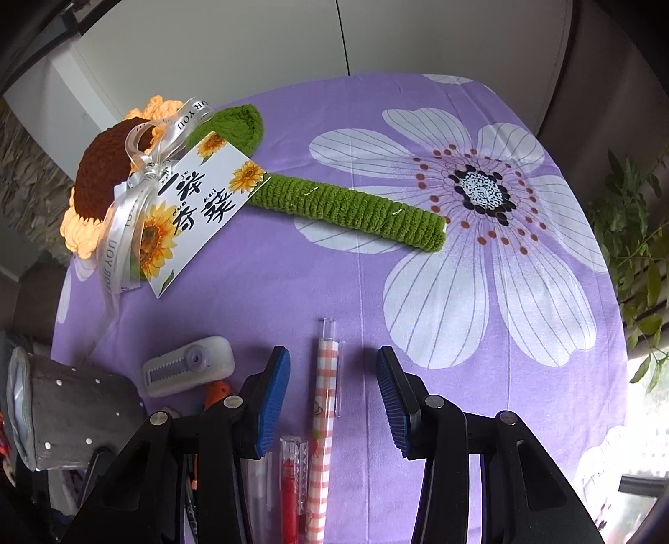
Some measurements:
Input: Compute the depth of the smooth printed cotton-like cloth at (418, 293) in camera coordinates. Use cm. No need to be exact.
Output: 14 centimetres.
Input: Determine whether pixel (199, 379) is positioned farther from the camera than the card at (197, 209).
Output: No.
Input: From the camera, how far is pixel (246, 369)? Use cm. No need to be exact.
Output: 13 centimetres.
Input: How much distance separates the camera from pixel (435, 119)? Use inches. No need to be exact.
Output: 8 inches.
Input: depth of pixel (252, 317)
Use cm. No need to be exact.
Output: 15 centimetres.
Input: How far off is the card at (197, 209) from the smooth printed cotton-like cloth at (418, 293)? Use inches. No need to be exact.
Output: 6 inches.
